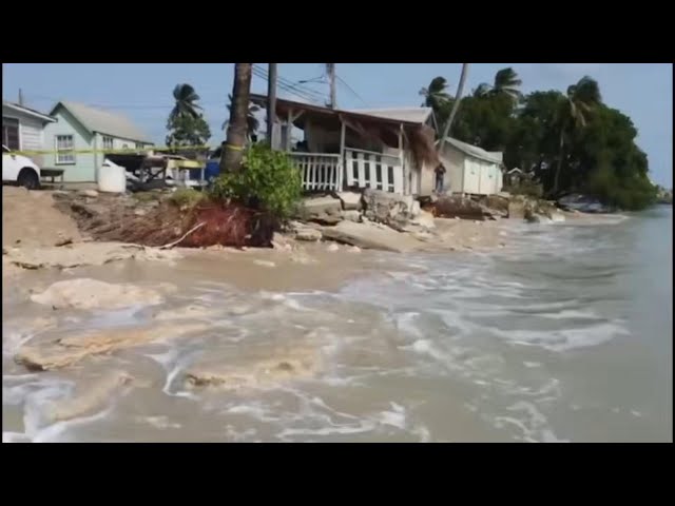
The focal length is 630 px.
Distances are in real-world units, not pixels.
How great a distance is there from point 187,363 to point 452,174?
1145 inches

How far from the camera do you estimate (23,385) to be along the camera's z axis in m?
4.38

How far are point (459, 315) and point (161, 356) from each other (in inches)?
141

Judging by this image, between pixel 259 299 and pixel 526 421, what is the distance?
4.07 meters

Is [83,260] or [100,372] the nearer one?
[100,372]

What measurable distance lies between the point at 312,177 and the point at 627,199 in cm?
2704

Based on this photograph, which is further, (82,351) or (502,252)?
(502,252)

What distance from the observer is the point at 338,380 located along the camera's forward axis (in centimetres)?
485

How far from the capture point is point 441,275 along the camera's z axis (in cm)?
1055

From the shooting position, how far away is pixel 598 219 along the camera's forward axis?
100ft

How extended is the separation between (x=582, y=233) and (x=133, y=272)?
55.9 ft

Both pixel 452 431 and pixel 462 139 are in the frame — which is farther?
pixel 462 139

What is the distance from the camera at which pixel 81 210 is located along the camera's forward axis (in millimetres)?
10781

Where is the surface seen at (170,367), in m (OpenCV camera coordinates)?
(-1.30, 0.89, 4.94)

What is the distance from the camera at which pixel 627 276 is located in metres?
10.4

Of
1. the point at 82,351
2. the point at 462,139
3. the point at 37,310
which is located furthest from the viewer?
the point at 462,139

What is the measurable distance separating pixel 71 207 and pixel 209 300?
190 inches

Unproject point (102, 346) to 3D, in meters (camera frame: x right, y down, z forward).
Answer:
(-1.91, 0.76, 5.17)

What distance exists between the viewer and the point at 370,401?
4473mm

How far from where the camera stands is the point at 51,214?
10.5 m

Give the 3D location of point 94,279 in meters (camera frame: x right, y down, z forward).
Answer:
(-2.91, 0.32, 7.58)

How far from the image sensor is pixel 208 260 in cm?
984

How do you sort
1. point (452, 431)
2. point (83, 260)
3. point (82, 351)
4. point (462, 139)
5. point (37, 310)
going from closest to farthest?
point (452, 431)
point (82, 351)
point (37, 310)
point (83, 260)
point (462, 139)
